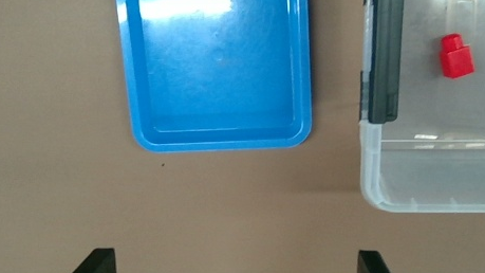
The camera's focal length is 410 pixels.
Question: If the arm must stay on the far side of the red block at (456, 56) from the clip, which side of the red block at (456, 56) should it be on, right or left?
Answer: Right

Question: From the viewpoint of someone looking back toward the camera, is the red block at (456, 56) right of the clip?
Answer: No

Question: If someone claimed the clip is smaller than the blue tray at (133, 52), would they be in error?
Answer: No

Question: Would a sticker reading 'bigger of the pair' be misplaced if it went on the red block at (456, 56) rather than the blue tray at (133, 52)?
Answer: Yes

